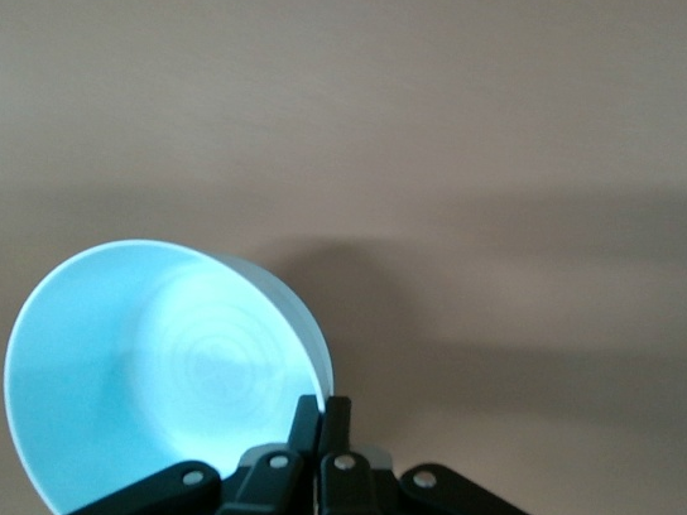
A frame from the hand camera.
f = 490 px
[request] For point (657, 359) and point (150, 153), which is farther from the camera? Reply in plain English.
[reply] It's point (150, 153).
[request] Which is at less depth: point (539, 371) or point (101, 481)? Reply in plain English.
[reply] Point (101, 481) sits closer.
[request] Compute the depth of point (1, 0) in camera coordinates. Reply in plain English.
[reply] Point (1, 0) sits about 250 mm away.
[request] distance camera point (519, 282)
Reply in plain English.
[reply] About 216 mm.
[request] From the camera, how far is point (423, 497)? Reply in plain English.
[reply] Roughly 103 mm from the viewpoint.
